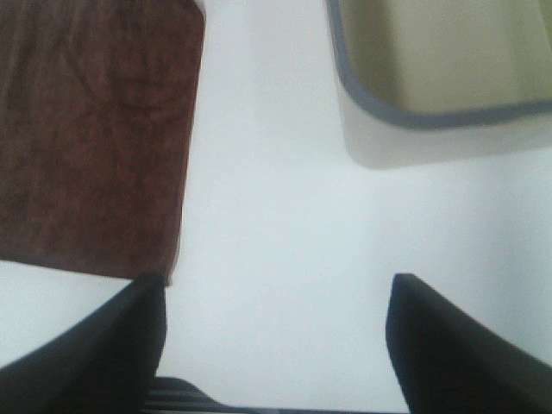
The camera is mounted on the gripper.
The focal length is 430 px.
**Question:** distance camera point (298,119)
**Answer:** About 0.429 metres

**Question:** Where along the depth axis is point (275,257), counting from the camera?
**Answer:** About 0.403 metres

**Question:** What distance separates point (299,316) from the camera?
**Answer:** About 0.388 metres

**Question:** What's the camera depth reading for point (354,311)?
**Answer:** About 0.383 metres

**Question:** Could you estimate how far point (285,317) is from the camera?
**Answer:** About 0.389 metres

**Question:** I'd like the distance from the camera to point (378,336).
**Answer:** About 0.376 metres

**Question:** does the camera sit more than 0.53 metres from point (358,364)
(yes/no)
**Answer:** No

